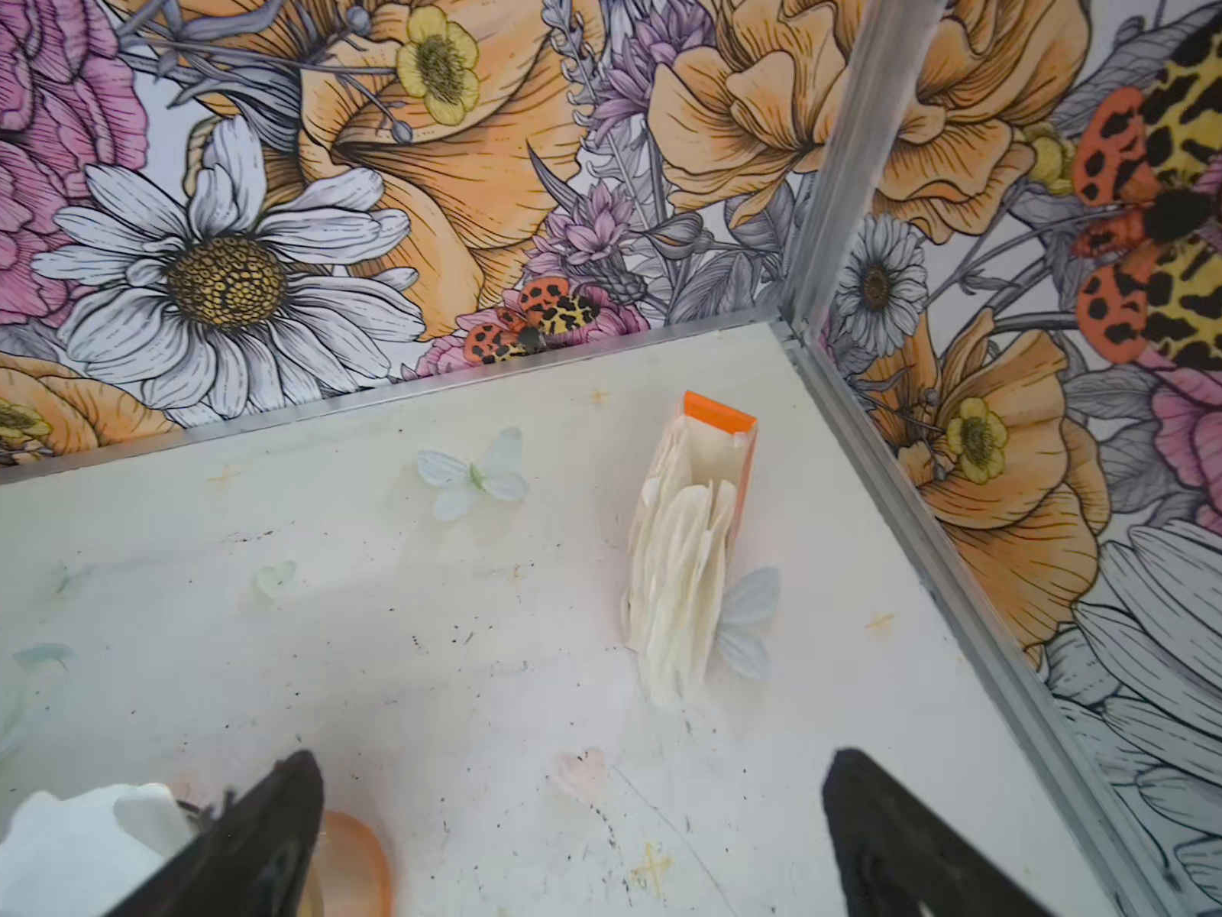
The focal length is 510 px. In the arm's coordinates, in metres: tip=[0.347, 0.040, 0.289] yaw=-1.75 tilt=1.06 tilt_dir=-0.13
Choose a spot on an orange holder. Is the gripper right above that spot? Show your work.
Orange holder: at (684, 571)
Where the gripper would land: (607, 833)
Error right in the image ≈ 0.053 m
Error up in the image ≈ 0.121 m
Image right, in the arm's axes = (cos(yaw), sin(yaw)) = (cos(-1.75), sin(-1.75)) = (-0.178, -0.984)
Image up, in the arm's axes = (-sin(yaw), cos(yaw)) = (0.984, -0.178)
Move = error right × image right + error up × image up = 0.053 × (-0.178, -0.984) + 0.121 × (0.984, -0.178) = (0.110, -0.074) m
Target = tip + move = (0.347, 0.040) + (0.110, -0.074) = (0.457, -0.034) m
Distance to move = √(0.110² + (-0.074)²) = 0.133 m
Lined up (within 0.02 m)? 0.133 ≥ 0.02, so no
